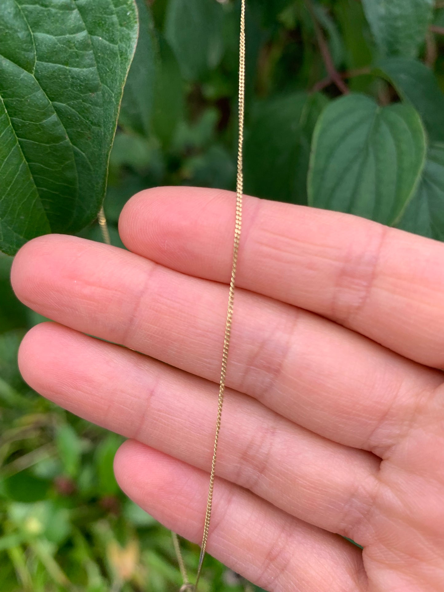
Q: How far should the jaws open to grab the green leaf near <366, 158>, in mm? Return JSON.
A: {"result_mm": 35}
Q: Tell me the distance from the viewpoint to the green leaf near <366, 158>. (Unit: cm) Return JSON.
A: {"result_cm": 20.3}
